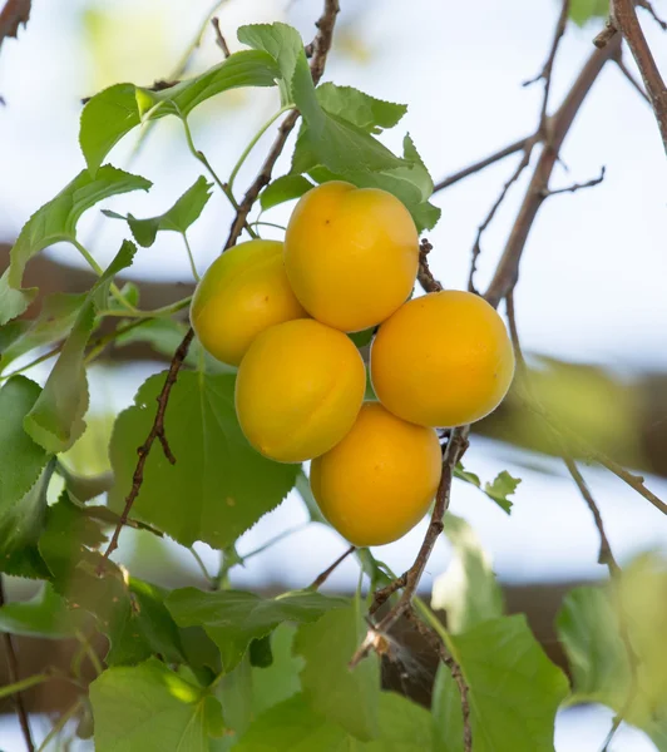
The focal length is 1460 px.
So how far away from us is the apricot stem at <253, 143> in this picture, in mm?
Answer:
approximately 489 mm
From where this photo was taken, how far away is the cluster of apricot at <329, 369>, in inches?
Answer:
approximately 17.2 in
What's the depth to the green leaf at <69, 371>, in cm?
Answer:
approximately 46.2 cm
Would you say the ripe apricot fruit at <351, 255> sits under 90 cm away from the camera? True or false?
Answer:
true
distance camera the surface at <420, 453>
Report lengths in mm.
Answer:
approximately 460 mm
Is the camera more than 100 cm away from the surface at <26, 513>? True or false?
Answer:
false
